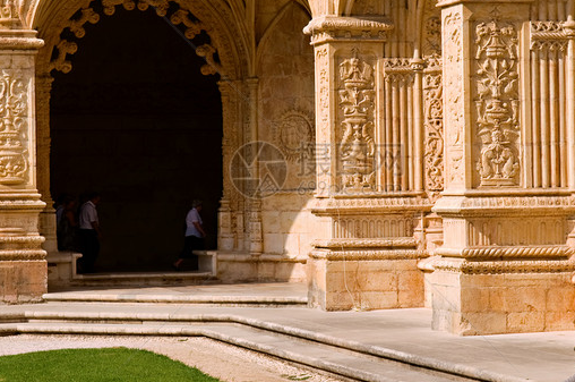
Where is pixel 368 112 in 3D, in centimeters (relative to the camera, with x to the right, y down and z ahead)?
(82, -80, 1405)

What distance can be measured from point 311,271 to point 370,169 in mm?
1261

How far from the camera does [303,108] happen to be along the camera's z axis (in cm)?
1733

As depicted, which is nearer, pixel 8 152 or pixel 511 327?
pixel 511 327

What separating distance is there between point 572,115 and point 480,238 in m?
1.30

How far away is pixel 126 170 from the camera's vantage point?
21.7m

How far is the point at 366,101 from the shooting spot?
14.0 m

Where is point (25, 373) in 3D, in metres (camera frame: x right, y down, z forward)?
(-1.97, 1.37, 10.47)

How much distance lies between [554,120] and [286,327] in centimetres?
306

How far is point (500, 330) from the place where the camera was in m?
11.1

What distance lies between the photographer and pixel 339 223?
13967 mm

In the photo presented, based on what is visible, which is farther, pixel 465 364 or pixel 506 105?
pixel 506 105

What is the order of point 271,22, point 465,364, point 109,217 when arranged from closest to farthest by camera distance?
point 465,364, point 271,22, point 109,217

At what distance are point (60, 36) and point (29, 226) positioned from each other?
406cm

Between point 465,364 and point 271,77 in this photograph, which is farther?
point 271,77

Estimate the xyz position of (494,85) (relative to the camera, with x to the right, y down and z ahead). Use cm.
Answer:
(167, -85, 1113)

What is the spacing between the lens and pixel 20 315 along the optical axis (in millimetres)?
14398

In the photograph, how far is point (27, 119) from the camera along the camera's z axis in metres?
15.6

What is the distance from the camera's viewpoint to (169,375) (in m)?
10.2

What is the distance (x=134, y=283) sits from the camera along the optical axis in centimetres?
1744

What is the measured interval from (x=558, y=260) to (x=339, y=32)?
386 centimetres

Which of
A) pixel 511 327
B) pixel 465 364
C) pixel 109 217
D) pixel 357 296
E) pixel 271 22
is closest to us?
pixel 465 364

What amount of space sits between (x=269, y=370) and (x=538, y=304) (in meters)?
2.23
